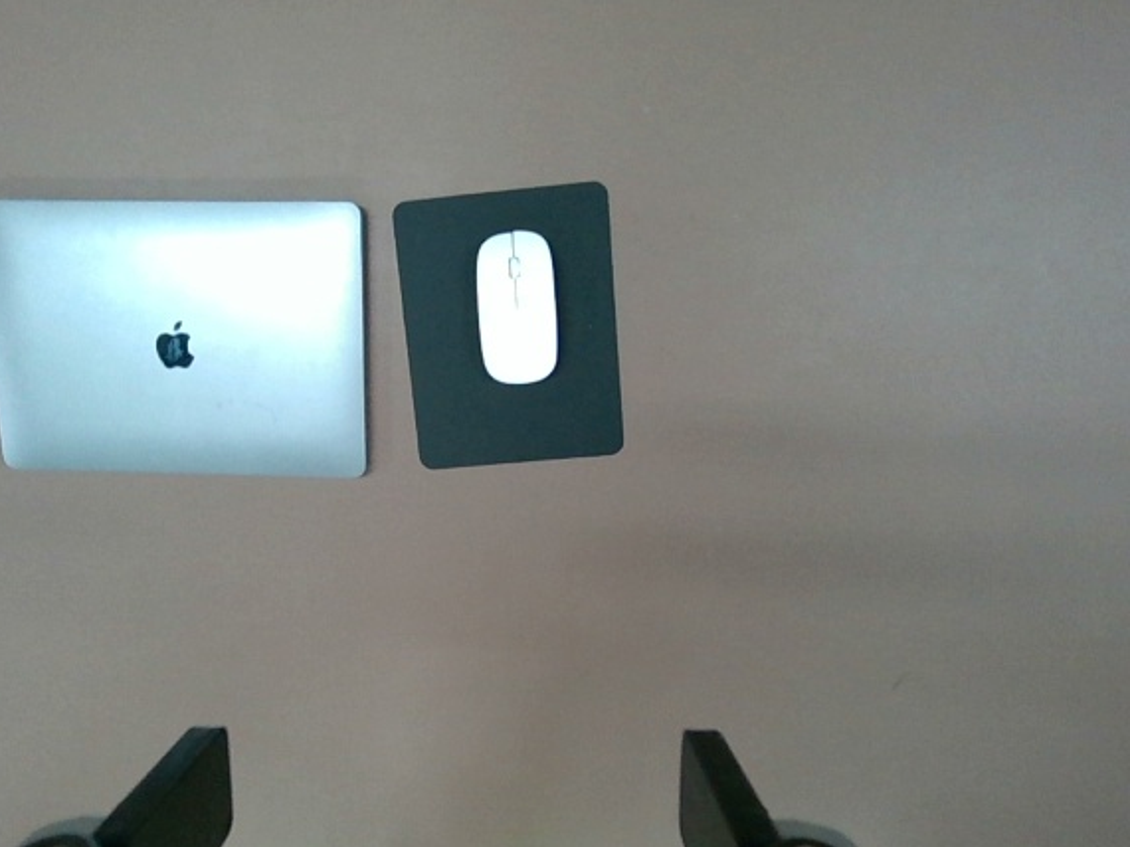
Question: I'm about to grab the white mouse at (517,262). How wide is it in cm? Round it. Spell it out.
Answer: six centimetres

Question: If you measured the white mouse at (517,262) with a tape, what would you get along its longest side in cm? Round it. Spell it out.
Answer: eleven centimetres

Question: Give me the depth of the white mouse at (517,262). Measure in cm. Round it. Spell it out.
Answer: fifty-eight centimetres

